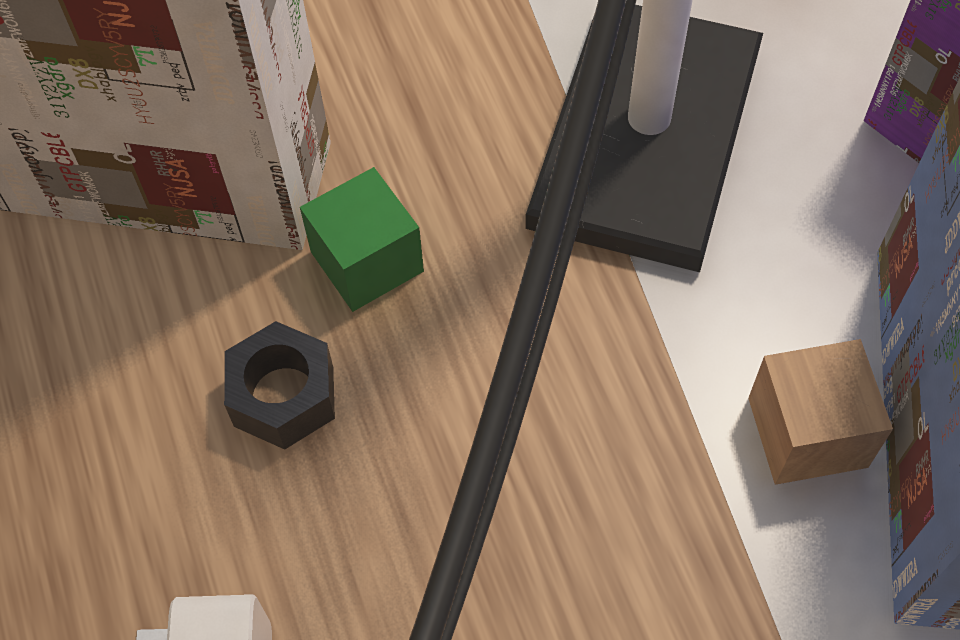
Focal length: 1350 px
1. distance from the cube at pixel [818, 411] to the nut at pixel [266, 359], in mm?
around 205mm
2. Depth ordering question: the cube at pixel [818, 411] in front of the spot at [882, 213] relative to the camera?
yes
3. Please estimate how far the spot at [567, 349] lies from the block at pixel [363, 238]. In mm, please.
around 90mm
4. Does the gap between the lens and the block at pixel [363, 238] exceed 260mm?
yes
